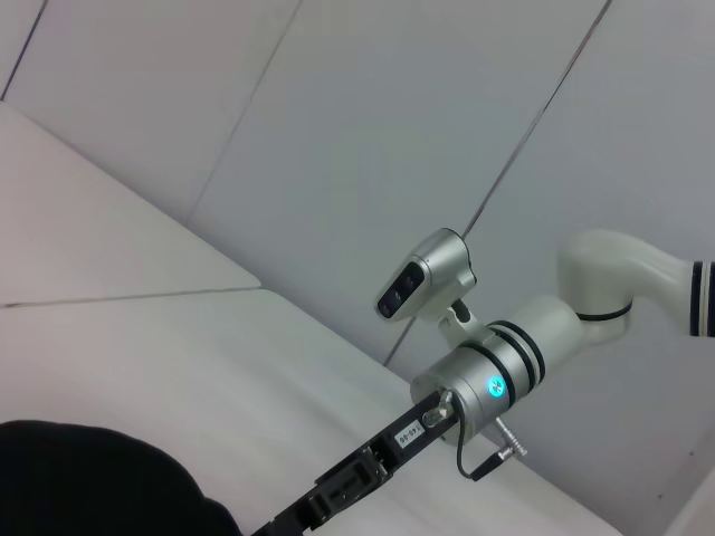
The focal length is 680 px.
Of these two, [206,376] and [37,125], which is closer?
[206,376]

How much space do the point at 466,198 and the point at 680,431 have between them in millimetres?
393

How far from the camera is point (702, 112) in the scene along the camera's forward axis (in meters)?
0.819

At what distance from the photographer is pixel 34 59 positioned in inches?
43.20

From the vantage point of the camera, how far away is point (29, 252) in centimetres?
66.6

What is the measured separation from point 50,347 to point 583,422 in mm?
646

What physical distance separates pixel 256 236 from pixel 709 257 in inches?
23.84

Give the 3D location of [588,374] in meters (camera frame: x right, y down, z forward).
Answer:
(0.303, 0.131, 0.874)

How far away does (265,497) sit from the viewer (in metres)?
0.500

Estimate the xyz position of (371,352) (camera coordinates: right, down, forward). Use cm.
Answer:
(3.0, 11.5, 96.5)

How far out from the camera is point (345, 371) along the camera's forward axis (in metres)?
0.840

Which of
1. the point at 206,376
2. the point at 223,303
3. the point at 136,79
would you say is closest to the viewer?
the point at 206,376

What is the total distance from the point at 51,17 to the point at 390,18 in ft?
1.796

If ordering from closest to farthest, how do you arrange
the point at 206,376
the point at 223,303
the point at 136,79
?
the point at 206,376, the point at 223,303, the point at 136,79

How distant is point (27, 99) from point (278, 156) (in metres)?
0.440

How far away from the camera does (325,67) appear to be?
974 mm

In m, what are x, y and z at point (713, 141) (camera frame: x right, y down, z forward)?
(0.431, -0.155, 0.816)

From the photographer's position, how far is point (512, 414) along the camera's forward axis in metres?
0.906

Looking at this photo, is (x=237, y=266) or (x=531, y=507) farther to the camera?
(x=237, y=266)

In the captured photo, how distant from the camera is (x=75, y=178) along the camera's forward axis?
96.6cm

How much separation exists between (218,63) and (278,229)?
26.6 centimetres

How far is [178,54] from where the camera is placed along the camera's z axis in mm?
1040

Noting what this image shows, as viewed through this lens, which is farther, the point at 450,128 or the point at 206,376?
the point at 450,128
